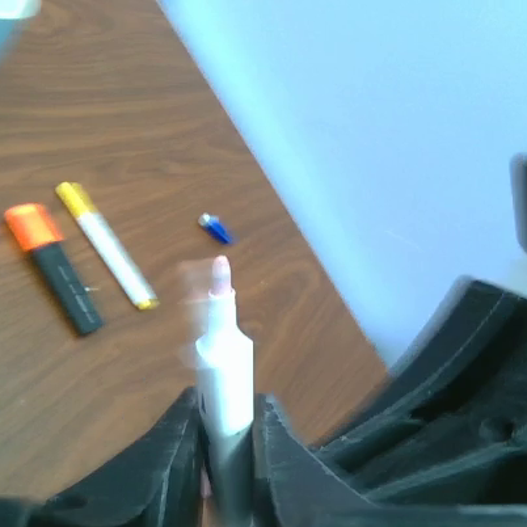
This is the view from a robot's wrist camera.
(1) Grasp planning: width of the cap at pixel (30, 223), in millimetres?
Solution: 31
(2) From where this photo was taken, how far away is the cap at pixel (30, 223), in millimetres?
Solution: 371
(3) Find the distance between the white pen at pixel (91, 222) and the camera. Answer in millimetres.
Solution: 423
